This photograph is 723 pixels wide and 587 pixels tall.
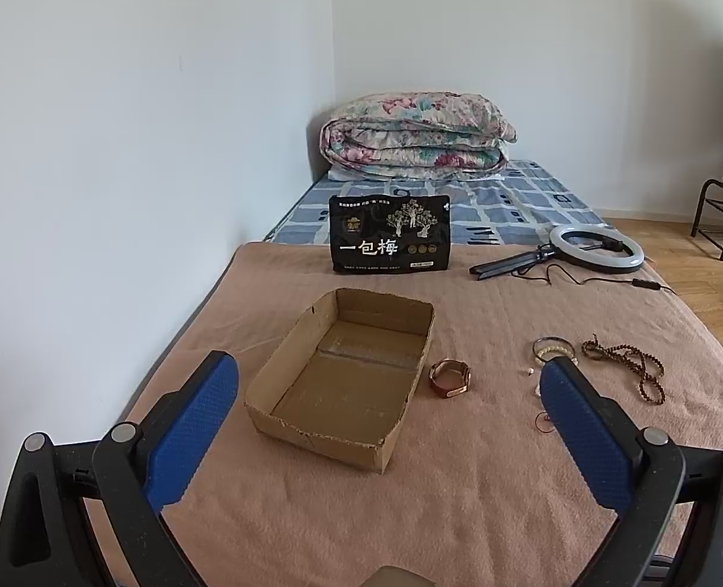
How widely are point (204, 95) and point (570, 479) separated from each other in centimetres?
83.2

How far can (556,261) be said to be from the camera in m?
0.72

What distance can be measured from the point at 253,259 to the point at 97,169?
0.43m

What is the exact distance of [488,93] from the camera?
4.863 feet

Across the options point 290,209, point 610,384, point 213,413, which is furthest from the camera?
point 290,209

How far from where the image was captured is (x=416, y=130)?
121.3cm

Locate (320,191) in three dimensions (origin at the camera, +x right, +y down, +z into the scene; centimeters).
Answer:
(-14.7, -36.3, 126.1)

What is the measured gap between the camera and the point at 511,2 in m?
1.20

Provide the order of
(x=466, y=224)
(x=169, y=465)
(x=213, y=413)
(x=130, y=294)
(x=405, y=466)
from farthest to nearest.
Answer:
(x=466, y=224) > (x=130, y=294) > (x=405, y=466) > (x=213, y=413) > (x=169, y=465)

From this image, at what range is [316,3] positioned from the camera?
1.11 metres

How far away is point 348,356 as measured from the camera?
51.6 cm

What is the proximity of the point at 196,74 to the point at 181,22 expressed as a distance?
110mm

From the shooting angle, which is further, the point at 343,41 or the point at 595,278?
the point at 343,41

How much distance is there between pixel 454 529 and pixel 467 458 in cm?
8.9

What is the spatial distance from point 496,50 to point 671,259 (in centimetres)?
132.3

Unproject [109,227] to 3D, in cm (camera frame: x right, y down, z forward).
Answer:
(-34.8, -7.8, 40.9)

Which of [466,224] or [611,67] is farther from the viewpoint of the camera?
[611,67]

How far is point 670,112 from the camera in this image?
1.29m

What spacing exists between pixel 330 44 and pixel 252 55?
888mm

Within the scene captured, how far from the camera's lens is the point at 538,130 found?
5.049 feet

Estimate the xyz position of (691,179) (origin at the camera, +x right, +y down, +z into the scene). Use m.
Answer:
(2.002, -0.630, 1.454)

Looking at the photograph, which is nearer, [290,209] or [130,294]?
[130,294]

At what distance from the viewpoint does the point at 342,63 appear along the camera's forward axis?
1.50 metres
